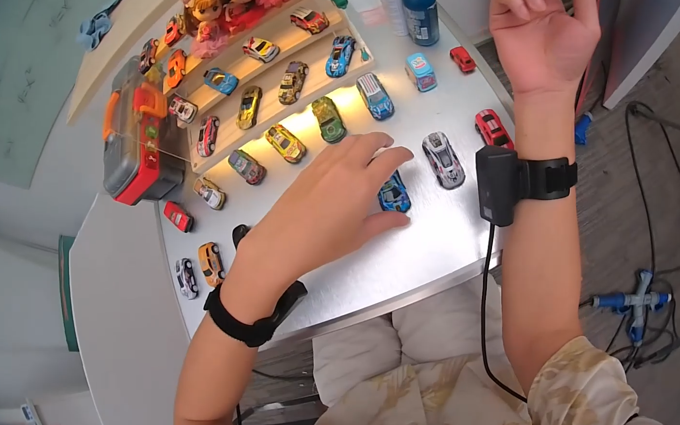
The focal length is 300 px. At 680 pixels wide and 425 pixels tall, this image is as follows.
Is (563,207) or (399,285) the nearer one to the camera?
(563,207)

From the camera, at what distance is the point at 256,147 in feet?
1.368

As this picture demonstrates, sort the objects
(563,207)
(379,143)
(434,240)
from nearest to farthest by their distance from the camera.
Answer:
(563,207) < (379,143) < (434,240)

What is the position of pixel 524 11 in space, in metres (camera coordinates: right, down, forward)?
(0.139, -0.158, 0.158)

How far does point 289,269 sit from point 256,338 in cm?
8.1

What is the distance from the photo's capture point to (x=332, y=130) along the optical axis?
0.356m

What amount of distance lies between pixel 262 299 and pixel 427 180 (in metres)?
0.219

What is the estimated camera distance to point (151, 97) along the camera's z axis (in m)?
0.408

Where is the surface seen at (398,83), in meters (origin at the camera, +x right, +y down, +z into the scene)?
(0.073, -0.169, 0.358)

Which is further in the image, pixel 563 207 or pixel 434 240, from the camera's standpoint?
pixel 434 240

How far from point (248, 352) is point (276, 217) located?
13.3 centimetres

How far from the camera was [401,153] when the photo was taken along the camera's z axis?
274 millimetres

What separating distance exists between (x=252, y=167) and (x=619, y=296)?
4.092 ft

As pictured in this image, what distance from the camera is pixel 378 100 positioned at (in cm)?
33.6

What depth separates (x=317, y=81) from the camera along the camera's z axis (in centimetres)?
38.3

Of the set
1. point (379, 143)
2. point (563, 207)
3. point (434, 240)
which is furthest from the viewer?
point (434, 240)

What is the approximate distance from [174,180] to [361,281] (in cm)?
34.3

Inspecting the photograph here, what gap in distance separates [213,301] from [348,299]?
16.5 cm

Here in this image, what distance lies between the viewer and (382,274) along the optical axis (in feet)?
1.110

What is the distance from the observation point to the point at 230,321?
0.774 ft

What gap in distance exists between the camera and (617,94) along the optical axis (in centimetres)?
66.5

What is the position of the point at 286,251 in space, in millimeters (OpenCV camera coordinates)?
(-42, 30, 225)

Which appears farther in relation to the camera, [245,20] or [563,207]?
[245,20]
